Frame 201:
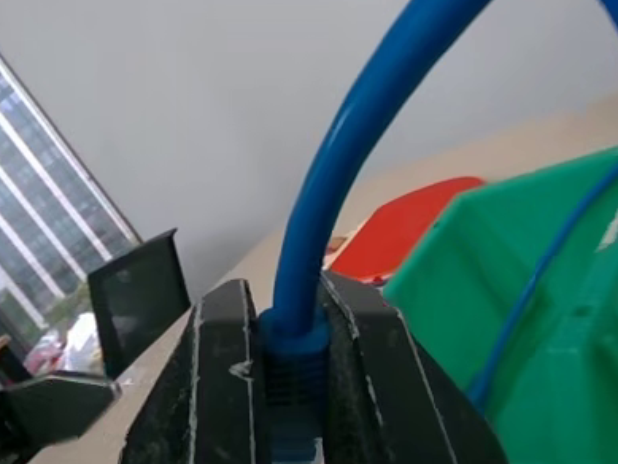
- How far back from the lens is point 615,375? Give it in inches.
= 8.8
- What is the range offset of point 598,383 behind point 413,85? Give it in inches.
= 5.9
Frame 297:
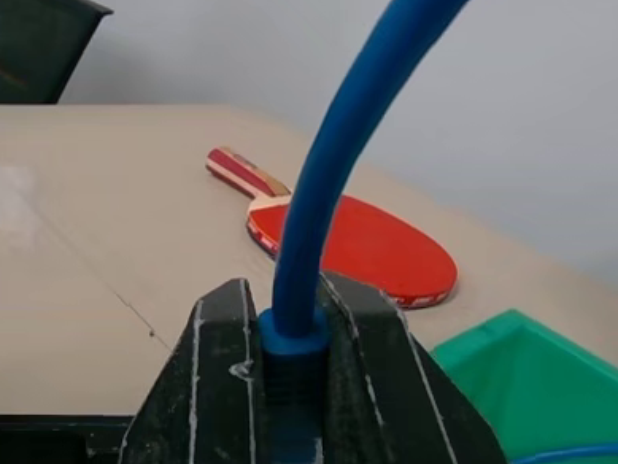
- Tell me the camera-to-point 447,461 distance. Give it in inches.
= 2.5
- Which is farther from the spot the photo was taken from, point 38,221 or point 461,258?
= point 461,258
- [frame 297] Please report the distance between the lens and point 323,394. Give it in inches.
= 3.3
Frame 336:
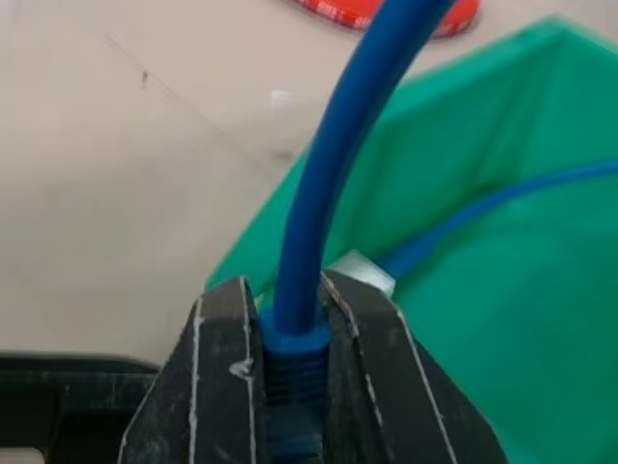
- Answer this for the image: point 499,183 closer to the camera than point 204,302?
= Nope.
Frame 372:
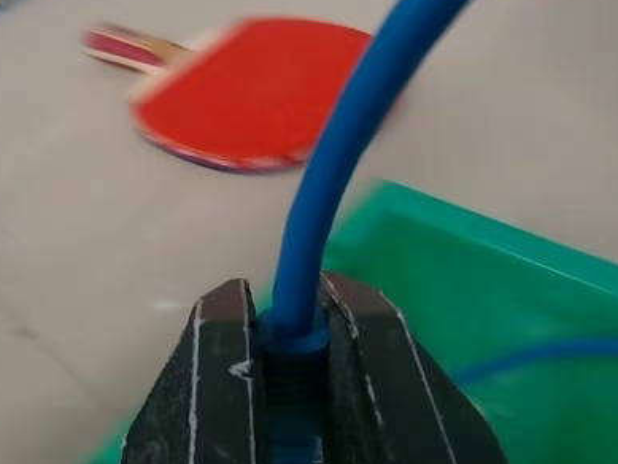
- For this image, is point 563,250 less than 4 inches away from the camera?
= Nope.
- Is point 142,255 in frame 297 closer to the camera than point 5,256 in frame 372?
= Nope.
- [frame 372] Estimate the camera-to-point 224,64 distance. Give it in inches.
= 16.2
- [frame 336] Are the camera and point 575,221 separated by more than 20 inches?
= Nope.
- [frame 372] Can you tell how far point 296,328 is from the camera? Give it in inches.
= 3.2
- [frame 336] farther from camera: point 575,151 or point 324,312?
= point 575,151
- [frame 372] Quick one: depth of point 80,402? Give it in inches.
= 9.5
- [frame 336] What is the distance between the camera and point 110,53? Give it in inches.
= 12.3
